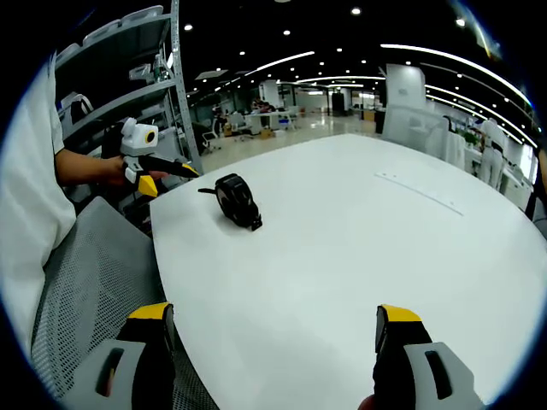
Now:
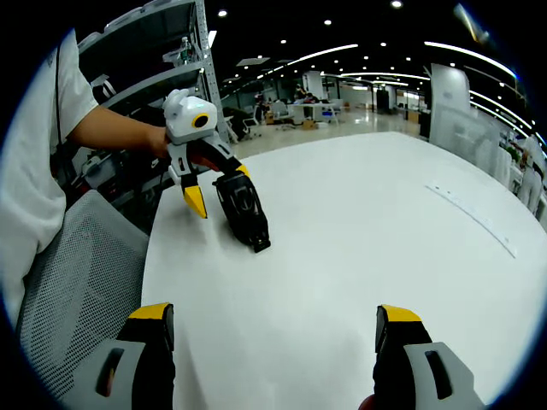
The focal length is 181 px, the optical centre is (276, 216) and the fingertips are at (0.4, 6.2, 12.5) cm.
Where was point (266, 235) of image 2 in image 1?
[258, 217]
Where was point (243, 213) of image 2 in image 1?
[241, 201]
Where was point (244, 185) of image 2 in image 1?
[240, 182]
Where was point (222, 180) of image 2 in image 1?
[222, 181]
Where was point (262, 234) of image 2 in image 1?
[256, 217]
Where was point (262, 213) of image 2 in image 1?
[254, 203]
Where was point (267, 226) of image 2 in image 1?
[258, 212]
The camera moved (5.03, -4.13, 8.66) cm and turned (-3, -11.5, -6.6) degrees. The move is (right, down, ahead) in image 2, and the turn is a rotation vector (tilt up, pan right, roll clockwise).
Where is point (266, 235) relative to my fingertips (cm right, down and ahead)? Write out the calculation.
Same point in image 1: (258, 217)
Lens distortion: small
Without the rotation = (258, 217) rotated by (3, 11.5, 6.6) degrees = (295, 208)
Disparity in x = 295 - 266 = 29 px
Pixels from centre = 295 - 276 = 19 px
Depth = (focal length * move right - pixels from centre * move ahead) / disparity = (181 * 5.03 - 19 * 8.66) / 29 = (910.43 - 164.54) / 29 = 745.89 / 29 = 25.7 cm
Right of the camera = (x - centre x) * depth / focal length = (266 - 276) * 25.7 / 181 = -1.4 cm
Down from the camera = (y - centre y) * depth / focal length = (235 - 216) * 25.7 / 181 = 2.7 cm
From the fingertips = (right, down, depth) - fingertips = (-1.4, 2.7, 25.7) - (0.4, 6.2, 12.5) = (-1.8, -3.5, 13.2) cm
Between the fingers? no
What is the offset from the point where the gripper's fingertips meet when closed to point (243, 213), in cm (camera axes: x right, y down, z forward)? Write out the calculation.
Same point in image 1: (241, 201)
Lens distortion: small
Without the rotation = (241, 201) rotated by (3, 11.5, 6.6) degrees = (280, 190)
Disparity in x = 280 - 243 = 37 px
Pixels from centre = 280 - 276 = 4 px
Depth = (focal length * move right - pixels from centre * move ahead) / disparity = (181 * 5.03 - 4 * 8.66) / 37 = (910.43 - 34.64) / 37 = 875.79 / 37 = 23.7 cm
Right of the camera = (x - centre x) * depth / focal length = (243 - 276) * 23.7 / 181 = -4.3 cm
Down from the camera = (y - centre y) * depth / focal length = (213 - 216) * 23.7 / 181 = -0.4 cm
From the fingertips = (right, down, depth) - fingertips = (-4.3, -0.4, 23.7) - (0.4, 6.2, 12.5) = (-4.7, -6.6, 11.2) cm
Between the fingers? no
